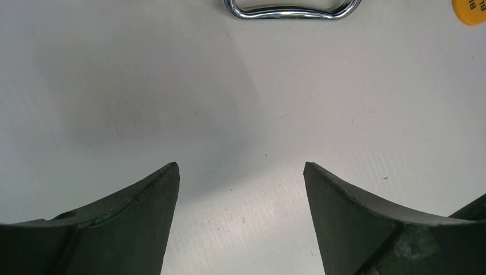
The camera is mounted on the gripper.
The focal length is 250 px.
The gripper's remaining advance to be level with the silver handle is 12 cm.
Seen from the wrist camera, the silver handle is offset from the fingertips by 4 cm right.
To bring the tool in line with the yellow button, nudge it right.
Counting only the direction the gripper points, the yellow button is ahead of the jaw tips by 16 cm.
